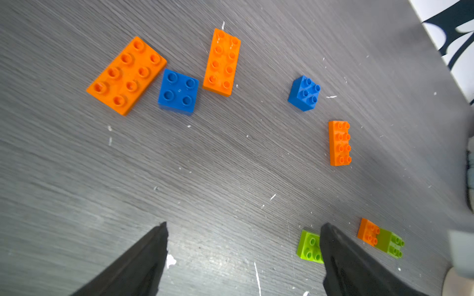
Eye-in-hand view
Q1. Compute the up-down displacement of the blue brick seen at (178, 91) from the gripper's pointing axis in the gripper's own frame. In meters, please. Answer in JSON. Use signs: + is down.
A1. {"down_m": -0.058}

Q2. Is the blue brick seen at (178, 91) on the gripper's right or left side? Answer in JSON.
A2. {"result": "left"}

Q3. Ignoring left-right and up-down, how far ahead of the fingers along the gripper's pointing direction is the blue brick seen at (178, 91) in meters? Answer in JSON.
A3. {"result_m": 0.095}

